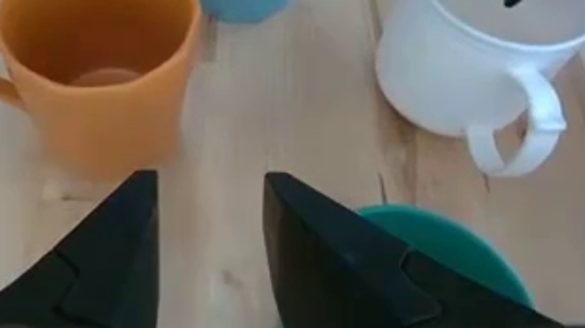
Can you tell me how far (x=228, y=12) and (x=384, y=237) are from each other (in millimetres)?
302

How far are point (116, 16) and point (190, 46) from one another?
67 mm

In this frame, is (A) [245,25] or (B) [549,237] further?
(A) [245,25]

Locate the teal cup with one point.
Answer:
(456, 256)

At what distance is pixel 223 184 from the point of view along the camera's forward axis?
32.1 centimetres

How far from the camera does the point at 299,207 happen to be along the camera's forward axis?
93mm

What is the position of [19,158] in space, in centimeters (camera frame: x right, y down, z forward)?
(-14.3, -0.2, 30.6)

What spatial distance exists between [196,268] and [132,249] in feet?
0.758

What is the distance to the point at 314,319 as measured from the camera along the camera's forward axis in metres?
0.088

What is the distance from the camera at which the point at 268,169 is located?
0.330 m

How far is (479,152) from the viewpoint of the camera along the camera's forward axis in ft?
1.053

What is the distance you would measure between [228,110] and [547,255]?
0.567 ft

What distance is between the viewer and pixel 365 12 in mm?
393

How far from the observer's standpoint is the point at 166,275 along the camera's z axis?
11.58 inches

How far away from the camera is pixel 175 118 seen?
29.3 centimetres

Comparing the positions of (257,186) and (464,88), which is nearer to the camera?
(464,88)

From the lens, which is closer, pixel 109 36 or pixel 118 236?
pixel 118 236

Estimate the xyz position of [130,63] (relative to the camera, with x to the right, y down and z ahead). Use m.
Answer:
(-0.086, -0.053, 0.317)
